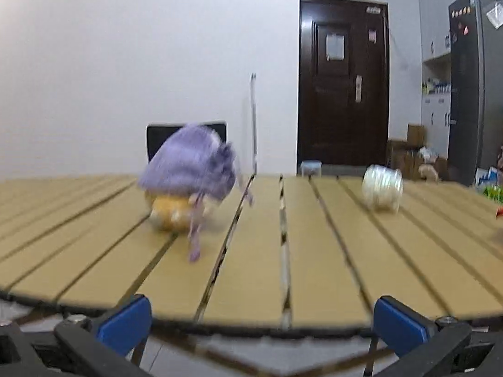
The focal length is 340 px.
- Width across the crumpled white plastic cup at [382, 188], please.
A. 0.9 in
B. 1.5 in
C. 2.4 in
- C
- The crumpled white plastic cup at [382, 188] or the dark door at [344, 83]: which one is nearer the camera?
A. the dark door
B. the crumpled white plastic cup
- B
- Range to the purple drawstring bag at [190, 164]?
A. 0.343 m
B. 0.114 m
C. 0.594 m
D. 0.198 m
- A
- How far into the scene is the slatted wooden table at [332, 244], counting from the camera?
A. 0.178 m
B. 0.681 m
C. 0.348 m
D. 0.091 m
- C
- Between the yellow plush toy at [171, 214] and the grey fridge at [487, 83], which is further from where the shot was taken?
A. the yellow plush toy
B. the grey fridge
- B
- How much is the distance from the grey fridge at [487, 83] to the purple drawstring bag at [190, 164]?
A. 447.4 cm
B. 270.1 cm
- B
